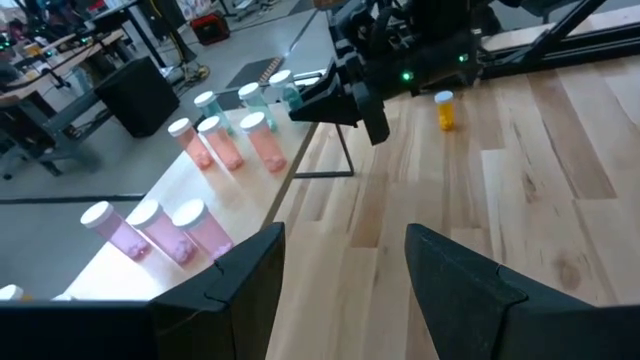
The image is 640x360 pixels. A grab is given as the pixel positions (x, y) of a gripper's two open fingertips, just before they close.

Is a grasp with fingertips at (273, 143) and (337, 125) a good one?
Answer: No

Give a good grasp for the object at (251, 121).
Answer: [[244, 154], [285, 133]]

